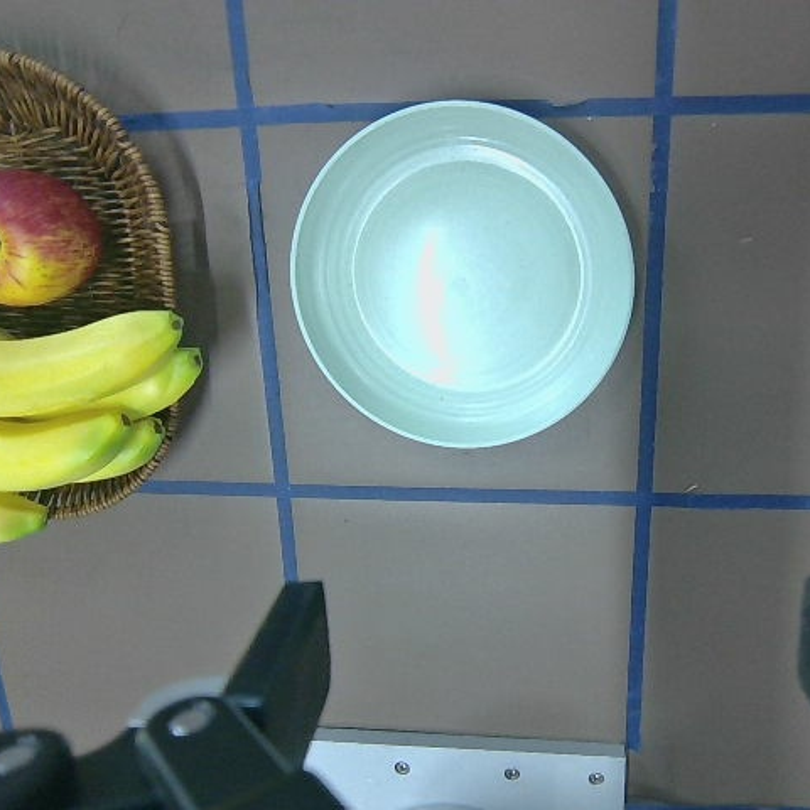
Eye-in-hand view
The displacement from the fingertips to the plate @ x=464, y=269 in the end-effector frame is 4.4 cm left, 5.2 cm up and 32.5 cm forward.
